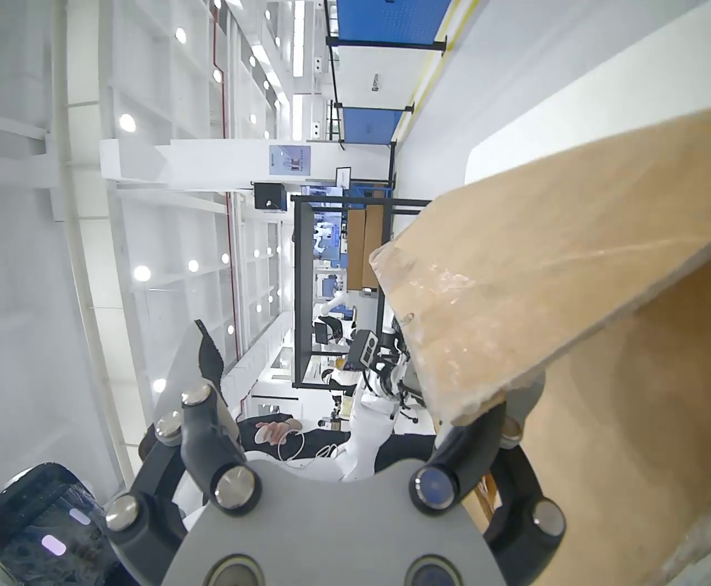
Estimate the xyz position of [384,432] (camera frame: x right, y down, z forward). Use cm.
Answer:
(8.1, 33.9, 63.6)

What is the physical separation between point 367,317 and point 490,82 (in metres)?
1.73

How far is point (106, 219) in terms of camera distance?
3.04 m

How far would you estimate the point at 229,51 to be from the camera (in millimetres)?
4033

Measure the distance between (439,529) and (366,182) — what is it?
4.03 meters

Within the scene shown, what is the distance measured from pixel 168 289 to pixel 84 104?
2.42 meters

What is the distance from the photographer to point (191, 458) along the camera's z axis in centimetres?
6.4

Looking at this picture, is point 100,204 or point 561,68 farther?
point 100,204

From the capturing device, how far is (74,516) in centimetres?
37.1

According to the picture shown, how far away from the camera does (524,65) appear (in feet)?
4.24

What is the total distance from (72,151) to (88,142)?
0.709ft

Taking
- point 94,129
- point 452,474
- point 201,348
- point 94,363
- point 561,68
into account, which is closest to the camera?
point 452,474

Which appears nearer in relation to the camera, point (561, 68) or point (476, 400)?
point (476, 400)

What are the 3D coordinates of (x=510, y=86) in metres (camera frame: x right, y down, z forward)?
(0.891, -1.130, 1.411)

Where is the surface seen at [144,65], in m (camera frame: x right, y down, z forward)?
(-2.531, -2.765, 3.042)

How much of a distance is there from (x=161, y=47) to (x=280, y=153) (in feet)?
6.60

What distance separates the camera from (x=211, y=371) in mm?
95

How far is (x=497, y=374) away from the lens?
0.245ft

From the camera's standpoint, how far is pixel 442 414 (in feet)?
0.26

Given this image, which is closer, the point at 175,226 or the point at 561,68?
the point at 561,68

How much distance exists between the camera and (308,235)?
1044 millimetres

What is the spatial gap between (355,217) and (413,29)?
2290mm

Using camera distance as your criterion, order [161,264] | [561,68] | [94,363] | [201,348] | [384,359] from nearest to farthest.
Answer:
[201,348] < [384,359] < [561,68] < [94,363] < [161,264]
